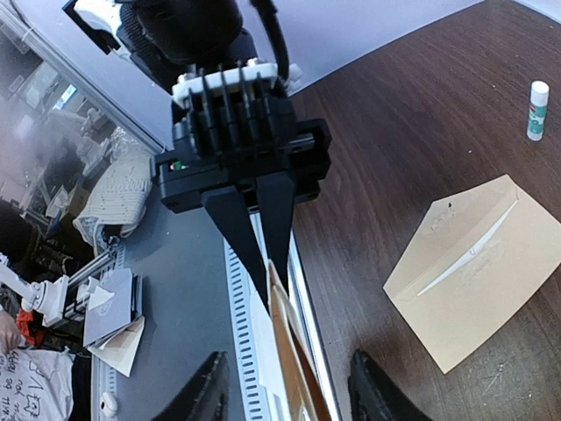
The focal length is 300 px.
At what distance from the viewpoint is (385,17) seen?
22.73 inches

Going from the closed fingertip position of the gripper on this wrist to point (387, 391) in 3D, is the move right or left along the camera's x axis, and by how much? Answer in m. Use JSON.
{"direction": "right", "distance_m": 0.025}

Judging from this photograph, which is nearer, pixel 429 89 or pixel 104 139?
pixel 429 89

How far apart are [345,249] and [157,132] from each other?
0.58 metres

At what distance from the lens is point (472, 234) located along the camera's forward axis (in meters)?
0.31

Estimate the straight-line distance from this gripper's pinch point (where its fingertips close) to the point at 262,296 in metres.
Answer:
0.06

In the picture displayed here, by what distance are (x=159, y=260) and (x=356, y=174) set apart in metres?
0.43

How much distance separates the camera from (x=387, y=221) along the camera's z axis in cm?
37.8

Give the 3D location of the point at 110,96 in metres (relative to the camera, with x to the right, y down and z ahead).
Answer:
(-0.421, -0.269, 0.599)

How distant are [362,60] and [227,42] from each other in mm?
540

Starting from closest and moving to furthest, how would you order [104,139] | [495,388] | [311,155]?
[311,155]
[495,388]
[104,139]

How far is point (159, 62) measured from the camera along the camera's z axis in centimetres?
19.7

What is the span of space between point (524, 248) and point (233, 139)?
0.33m

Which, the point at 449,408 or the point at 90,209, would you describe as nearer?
the point at 449,408

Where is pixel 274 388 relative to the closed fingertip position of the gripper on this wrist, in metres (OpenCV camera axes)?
(-0.014, 0.173, 0.239)

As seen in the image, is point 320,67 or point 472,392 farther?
point 320,67

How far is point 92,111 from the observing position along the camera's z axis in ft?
3.35

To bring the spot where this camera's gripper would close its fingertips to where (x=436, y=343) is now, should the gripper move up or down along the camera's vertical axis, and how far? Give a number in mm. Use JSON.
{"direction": "down", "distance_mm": 91}

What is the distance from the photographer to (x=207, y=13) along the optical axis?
0.13 metres

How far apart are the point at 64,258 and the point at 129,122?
2.44 meters

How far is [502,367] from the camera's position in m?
0.22

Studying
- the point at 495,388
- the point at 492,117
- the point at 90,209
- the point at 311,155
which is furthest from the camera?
the point at 90,209

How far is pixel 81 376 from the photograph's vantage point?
65.2 centimetres

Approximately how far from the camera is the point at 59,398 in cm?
56.2

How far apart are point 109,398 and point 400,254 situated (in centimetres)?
59.3

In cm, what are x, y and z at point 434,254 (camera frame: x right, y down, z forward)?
(17.8, 5.5, 32.0)

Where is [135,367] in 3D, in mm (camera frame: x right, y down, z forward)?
(-287, 307, 467)
